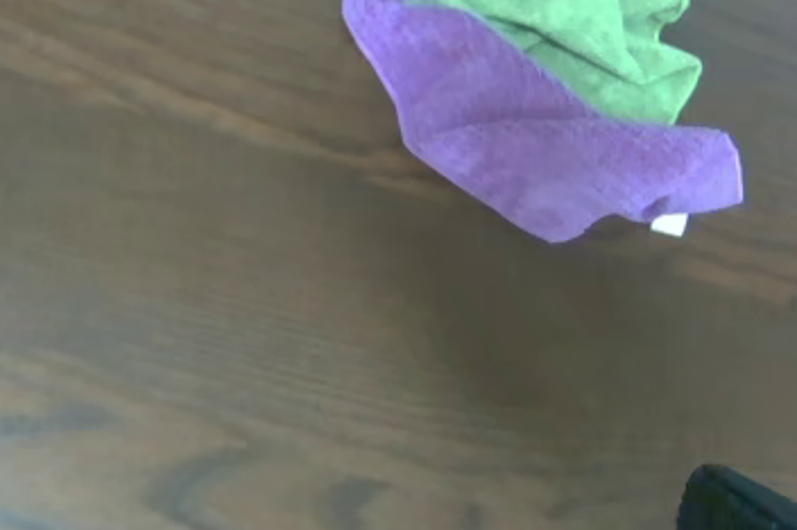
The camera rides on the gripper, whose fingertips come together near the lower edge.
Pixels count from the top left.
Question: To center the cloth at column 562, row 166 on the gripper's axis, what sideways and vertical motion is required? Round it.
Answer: right by 15 cm / down by 6 cm

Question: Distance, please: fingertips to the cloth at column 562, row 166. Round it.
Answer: 39 cm

